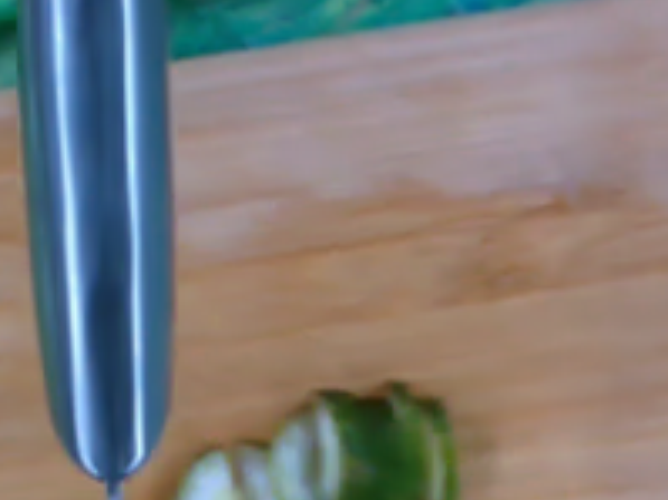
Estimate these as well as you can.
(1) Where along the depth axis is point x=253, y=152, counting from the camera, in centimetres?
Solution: ~41.6 cm
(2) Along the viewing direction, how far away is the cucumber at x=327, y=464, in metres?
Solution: ~0.416 m
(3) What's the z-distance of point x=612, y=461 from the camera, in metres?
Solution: ~0.441 m
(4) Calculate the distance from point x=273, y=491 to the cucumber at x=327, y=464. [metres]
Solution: ~0.017 m
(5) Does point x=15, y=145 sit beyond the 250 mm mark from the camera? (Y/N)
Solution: Y
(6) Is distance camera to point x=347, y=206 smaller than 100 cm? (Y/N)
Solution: Y
